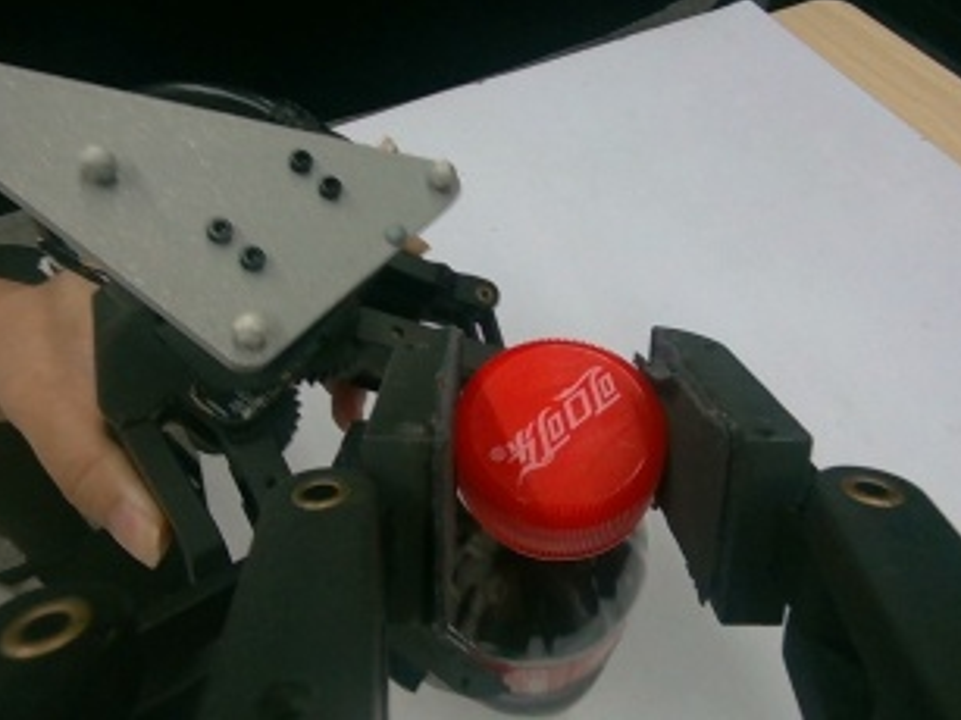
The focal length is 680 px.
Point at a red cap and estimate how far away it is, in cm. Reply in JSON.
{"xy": [558, 446], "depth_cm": 8.9}
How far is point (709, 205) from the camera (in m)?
0.415
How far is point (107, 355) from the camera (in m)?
0.143
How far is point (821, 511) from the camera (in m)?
0.069
